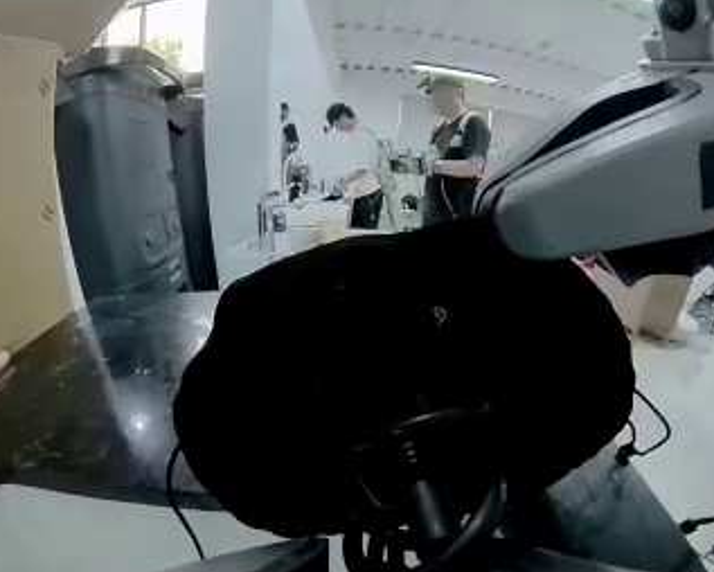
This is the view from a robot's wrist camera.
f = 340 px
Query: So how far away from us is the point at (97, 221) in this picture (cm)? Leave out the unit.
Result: 73.5
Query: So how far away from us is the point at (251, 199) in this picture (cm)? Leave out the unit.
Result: 128.0
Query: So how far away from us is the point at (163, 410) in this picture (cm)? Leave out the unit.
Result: 18.6
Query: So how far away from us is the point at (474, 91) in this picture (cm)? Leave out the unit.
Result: 419.6
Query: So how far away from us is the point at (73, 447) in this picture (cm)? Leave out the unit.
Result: 15.0
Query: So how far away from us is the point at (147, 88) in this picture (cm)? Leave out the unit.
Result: 87.2
